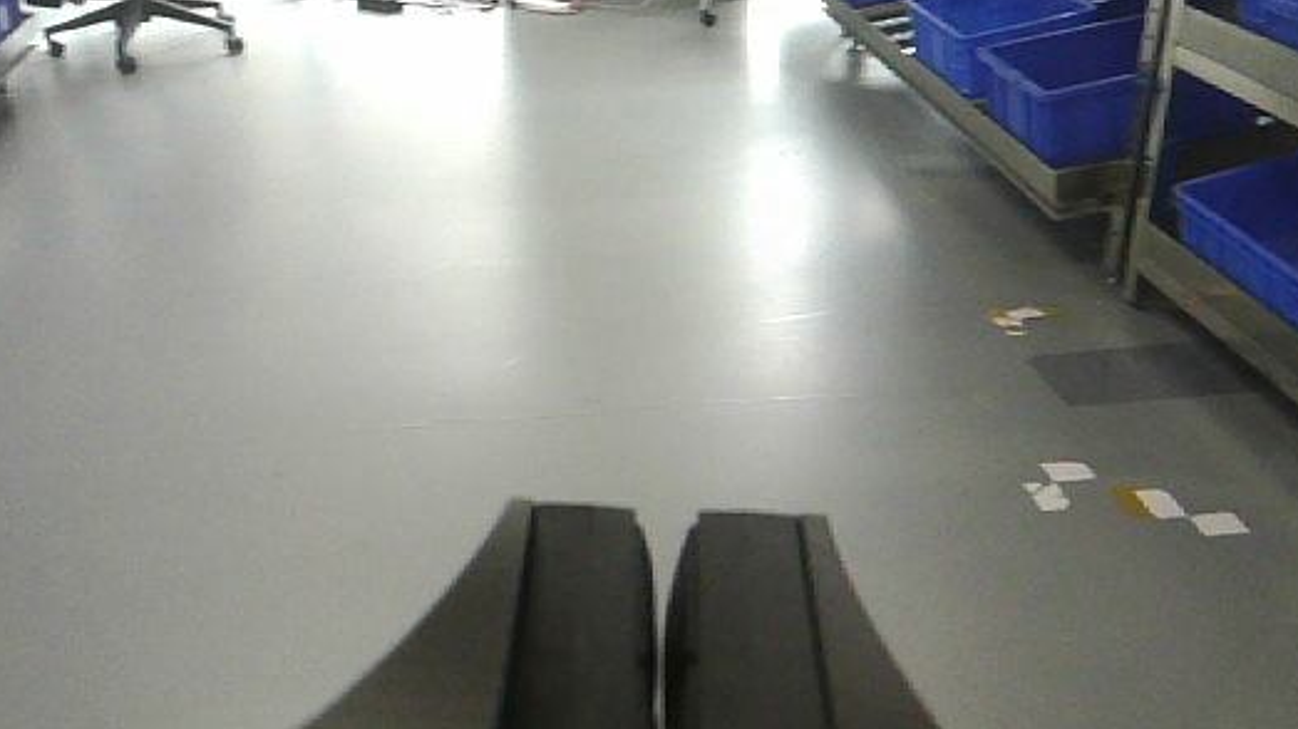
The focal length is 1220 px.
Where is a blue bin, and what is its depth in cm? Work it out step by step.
Location: (949, 16)
Opposite edges: (916, 53), (1095, 12)
Span in pixels = sqrt((1095 - 916)^2 + (53 - 12)^2) = 184 px
Real span: about 43.0 cm
Depth = focal length * real span / span in pixels = 1220 * 43.0 / 184 = 285.1 cm
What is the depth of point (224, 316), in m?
2.357
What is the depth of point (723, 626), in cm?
9.6
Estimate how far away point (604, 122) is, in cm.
335.9
